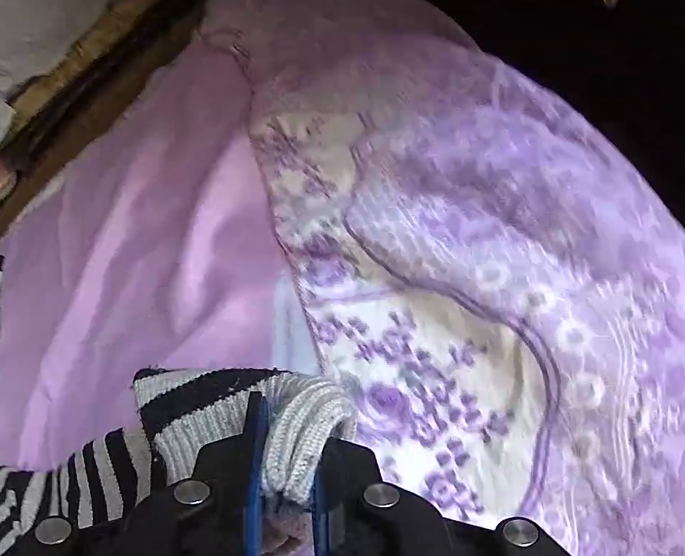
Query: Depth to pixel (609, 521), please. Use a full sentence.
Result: The depth of pixel (609, 521) is 0.116 metres.
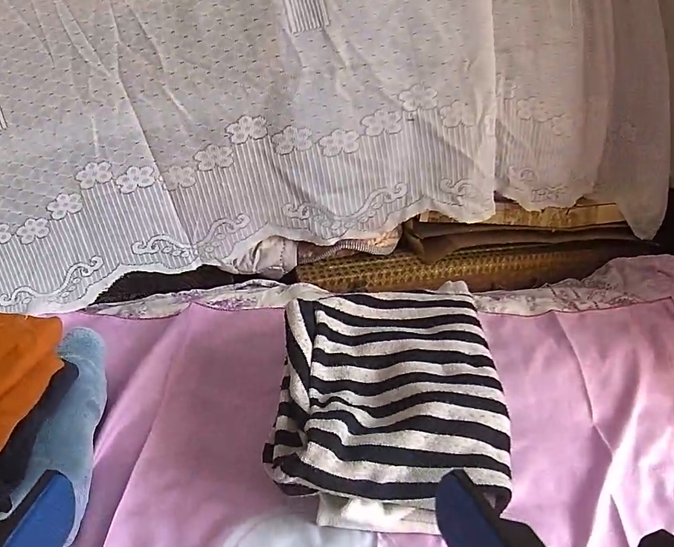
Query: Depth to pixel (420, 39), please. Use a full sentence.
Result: The depth of pixel (420, 39) is 0.536 metres.
